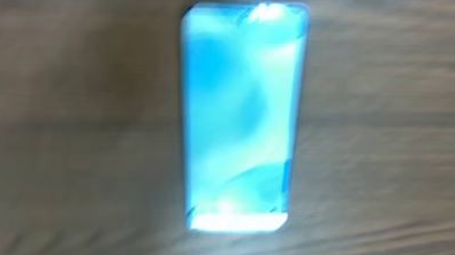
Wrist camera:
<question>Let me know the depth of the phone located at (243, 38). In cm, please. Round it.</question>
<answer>23</answer>
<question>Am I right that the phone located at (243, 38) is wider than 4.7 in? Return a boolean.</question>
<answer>false</answer>
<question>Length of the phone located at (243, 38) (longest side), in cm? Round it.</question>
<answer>16</answer>
